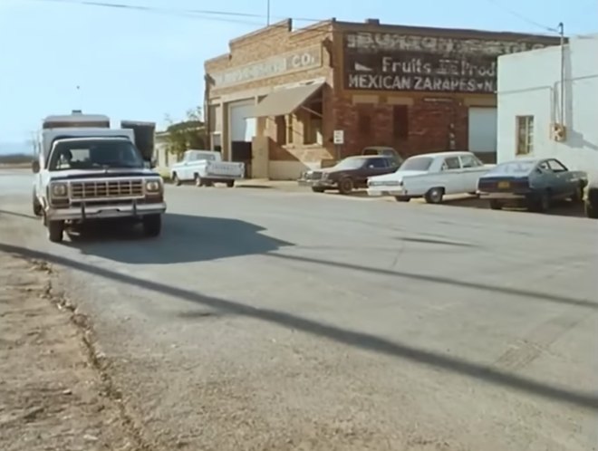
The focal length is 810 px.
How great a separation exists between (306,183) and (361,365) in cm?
2959

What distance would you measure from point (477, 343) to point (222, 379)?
94.0 inches

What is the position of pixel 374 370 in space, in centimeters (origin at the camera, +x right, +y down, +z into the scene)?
(59, 114, 632)

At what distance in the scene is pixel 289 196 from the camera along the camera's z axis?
106 feet

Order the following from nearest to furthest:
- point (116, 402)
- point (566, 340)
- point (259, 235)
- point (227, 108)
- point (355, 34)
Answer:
point (116, 402), point (566, 340), point (259, 235), point (355, 34), point (227, 108)

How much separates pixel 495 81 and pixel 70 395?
139ft

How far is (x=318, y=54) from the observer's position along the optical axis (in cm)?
4262

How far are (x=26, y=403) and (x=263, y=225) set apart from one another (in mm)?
12877

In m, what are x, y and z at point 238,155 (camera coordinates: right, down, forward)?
(-3.94, -4.60, 52.84)

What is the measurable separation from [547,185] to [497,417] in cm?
2012

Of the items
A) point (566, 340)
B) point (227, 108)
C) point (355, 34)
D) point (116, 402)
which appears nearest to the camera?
point (116, 402)

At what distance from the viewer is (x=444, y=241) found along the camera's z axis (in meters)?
15.0

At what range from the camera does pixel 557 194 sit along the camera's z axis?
24.6 meters

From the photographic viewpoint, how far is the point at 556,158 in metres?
28.5

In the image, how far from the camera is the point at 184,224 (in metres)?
18.9

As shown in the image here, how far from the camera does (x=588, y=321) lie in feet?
26.3

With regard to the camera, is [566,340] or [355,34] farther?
[355,34]

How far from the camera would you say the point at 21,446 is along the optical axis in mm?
4785

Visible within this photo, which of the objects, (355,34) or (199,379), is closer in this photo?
(199,379)

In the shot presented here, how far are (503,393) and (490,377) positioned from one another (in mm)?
404

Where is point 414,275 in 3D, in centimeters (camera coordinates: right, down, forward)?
(156, 68, 1090)

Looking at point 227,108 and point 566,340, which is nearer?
point 566,340

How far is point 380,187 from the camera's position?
28531mm
